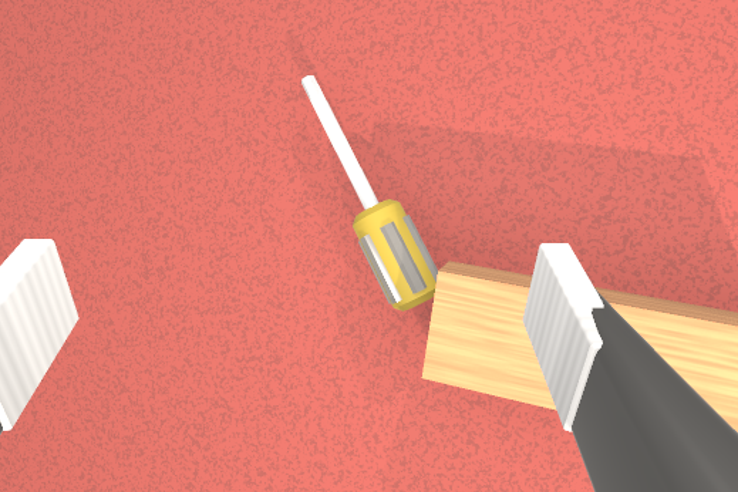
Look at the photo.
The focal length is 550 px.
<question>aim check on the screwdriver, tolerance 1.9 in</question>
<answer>No</answer>
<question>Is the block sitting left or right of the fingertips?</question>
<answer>Right</answer>
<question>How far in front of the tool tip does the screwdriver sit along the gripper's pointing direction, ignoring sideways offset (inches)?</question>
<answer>Approximately 4.6 in</answer>
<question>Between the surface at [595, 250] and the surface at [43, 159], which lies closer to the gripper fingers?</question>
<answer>The surface at [595, 250]</answer>
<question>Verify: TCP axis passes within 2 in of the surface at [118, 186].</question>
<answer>No</answer>
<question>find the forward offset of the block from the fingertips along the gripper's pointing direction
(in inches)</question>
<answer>Approximately 2.3 in</answer>
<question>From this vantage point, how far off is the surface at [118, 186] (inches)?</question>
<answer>Approximately 11.5 in</answer>
